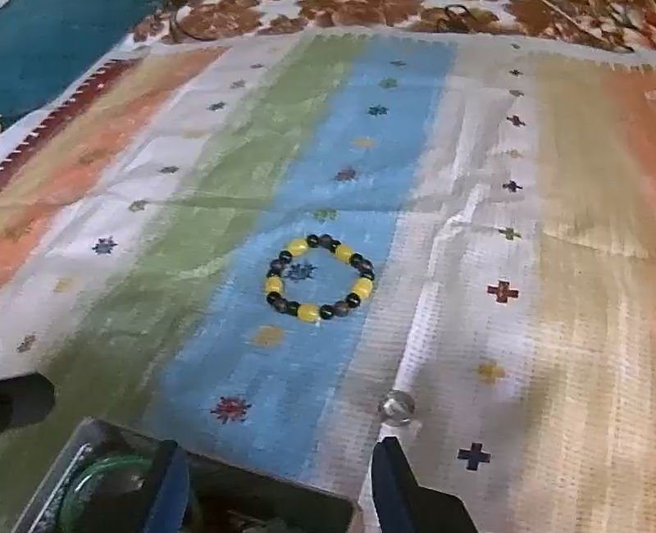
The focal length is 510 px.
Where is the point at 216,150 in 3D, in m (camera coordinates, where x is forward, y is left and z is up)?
(0.503, 0.113, 0.122)

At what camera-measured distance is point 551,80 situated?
52.4 centimetres

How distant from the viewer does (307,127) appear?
0.505m

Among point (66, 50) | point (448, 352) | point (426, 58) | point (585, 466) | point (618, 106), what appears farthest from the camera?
point (66, 50)

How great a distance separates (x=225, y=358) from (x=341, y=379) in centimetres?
7.8

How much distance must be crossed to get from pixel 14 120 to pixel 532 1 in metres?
0.845

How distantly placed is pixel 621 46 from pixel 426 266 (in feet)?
1.786

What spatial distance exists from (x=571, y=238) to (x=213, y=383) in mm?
269

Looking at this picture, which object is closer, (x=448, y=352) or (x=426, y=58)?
(x=448, y=352)

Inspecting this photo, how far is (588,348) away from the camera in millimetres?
273

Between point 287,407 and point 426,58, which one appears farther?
point 426,58

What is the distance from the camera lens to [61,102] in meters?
0.736

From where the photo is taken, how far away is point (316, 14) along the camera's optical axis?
2.503 feet

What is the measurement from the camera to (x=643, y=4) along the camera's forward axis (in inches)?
24.26

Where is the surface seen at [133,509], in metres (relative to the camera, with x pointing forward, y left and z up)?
(0.083, 0.037, -0.046)

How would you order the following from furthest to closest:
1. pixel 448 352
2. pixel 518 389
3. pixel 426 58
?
pixel 426 58 → pixel 448 352 → pixel 518 389

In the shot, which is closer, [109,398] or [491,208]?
[109,398]

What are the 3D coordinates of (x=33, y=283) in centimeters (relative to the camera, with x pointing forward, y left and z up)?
(39.5, 26.1, -0.8)

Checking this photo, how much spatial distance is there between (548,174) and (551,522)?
0.288 metres

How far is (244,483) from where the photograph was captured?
199 mm

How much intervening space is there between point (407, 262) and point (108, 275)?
9.38 inches

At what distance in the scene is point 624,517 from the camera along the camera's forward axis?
7.92 inches

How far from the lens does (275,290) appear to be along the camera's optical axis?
13.74 inches
